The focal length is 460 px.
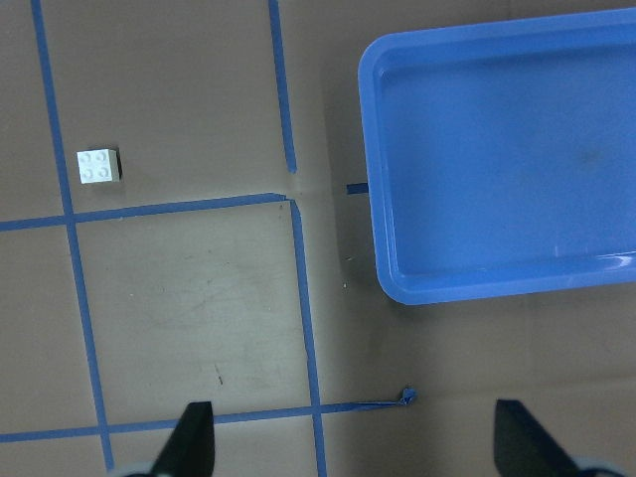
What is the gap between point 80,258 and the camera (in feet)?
1.64

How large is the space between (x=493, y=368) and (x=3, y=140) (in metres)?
0.58

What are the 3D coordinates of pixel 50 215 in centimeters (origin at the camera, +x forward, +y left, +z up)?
(49.4, 29.3, 2.4)

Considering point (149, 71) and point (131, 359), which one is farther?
point (131, 359)

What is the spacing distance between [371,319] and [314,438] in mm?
152

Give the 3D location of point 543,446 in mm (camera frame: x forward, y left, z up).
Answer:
(116, -56, -53)

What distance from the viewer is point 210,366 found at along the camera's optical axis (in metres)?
0.51

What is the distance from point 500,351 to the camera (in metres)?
0.51

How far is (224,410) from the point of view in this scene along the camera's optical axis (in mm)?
517

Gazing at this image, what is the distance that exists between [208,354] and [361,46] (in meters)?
0.37

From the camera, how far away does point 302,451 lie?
522 mm

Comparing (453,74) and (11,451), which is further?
(11,451)

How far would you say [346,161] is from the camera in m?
0.48

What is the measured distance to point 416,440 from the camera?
0.52 metres

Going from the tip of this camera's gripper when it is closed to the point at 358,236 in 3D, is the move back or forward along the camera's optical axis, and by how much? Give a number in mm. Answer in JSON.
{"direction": "forward", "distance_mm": 332}

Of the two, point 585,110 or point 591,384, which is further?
point 591,384

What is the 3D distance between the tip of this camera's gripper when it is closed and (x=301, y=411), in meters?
0.38

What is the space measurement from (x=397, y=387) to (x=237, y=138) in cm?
32.2

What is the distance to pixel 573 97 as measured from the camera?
47.2 cm

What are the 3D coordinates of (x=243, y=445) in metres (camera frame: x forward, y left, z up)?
(0.522, 0.089, -0.236)

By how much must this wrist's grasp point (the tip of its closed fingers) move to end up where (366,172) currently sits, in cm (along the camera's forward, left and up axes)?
(32.4, -3.4, 12.7)

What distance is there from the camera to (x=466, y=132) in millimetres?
477

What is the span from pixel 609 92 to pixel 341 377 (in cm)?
41.2

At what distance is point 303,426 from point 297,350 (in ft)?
0.29

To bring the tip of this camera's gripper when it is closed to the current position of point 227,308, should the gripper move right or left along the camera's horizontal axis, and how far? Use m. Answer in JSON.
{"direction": "left", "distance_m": 0.116}
